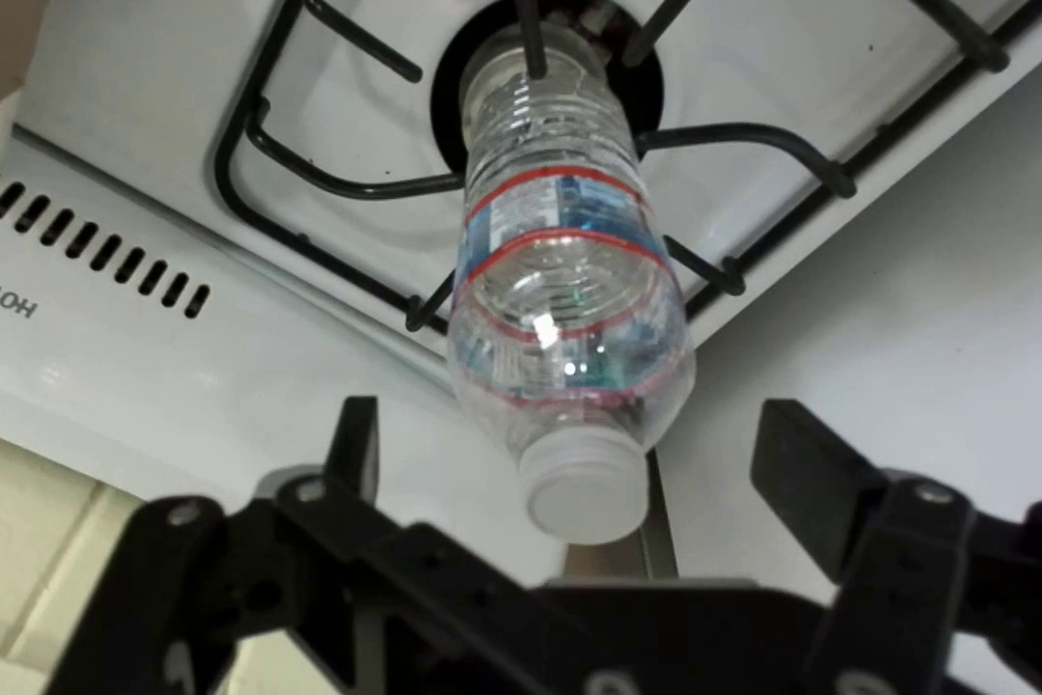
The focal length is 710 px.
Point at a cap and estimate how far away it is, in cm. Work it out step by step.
Pixel: (582, 464)
Opposite edges: (523, 485), (647, 485)
Apparent size = 647 - 523 = 124 px
Real size ≈ 2.6 cm
Depth = focal length × real size / apparent size = 710 × 2.6 / 124 = 14.9 cm
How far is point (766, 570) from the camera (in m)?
0.346
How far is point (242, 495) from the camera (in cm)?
30.3
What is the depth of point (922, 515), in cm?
10.8
